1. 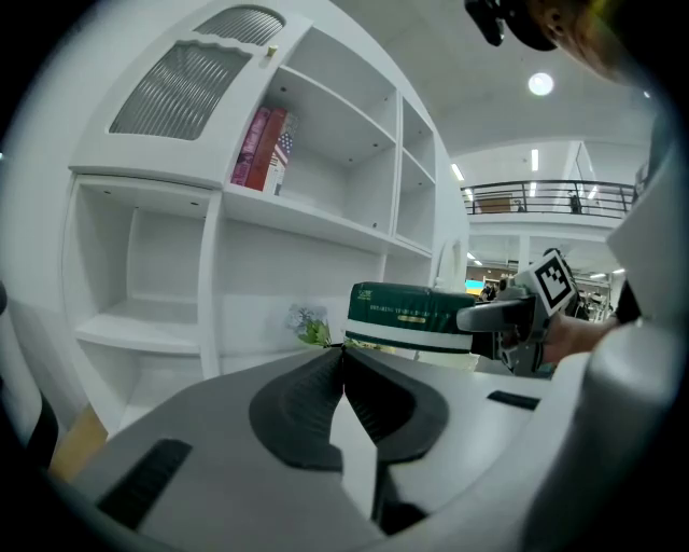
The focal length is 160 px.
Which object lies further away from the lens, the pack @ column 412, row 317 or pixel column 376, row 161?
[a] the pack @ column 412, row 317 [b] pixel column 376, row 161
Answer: b
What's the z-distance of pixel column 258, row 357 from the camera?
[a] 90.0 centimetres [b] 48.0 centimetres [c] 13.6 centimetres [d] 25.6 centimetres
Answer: b
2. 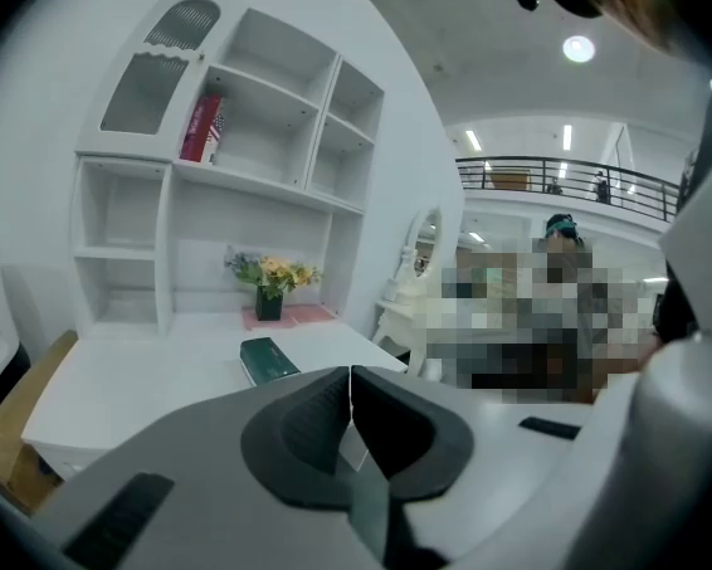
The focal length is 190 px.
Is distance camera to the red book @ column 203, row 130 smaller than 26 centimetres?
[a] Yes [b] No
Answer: b
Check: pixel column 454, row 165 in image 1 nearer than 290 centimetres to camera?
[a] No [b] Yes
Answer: a
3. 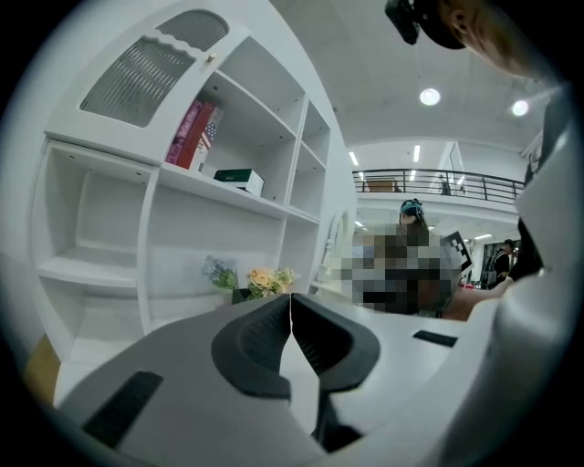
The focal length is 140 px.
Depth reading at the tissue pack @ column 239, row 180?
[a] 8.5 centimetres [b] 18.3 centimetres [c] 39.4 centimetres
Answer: c
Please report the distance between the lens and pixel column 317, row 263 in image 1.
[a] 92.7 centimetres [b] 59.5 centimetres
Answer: b
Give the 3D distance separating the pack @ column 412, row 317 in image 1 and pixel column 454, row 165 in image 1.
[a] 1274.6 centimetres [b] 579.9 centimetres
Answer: b
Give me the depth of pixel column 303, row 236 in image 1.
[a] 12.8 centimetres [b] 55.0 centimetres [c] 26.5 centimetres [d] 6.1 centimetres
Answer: b
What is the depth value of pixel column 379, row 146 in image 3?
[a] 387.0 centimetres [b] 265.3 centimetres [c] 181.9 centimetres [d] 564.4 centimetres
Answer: a
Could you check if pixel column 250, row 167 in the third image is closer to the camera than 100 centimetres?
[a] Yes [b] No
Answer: a
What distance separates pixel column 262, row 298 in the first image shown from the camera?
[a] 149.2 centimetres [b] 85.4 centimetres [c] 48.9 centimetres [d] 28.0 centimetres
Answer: c
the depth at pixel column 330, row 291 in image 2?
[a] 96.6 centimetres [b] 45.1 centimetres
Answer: a
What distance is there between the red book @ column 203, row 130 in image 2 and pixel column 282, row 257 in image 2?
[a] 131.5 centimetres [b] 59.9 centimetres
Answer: b
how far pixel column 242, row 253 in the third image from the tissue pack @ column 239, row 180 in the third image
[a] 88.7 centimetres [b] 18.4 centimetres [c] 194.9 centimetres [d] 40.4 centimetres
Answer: d
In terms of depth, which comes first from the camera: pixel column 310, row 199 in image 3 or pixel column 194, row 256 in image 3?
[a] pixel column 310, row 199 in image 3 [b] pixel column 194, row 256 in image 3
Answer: b
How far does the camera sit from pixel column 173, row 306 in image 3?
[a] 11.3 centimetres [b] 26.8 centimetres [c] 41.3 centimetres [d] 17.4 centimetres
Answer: c
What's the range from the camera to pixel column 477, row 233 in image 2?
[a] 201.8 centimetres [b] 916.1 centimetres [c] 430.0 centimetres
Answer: c
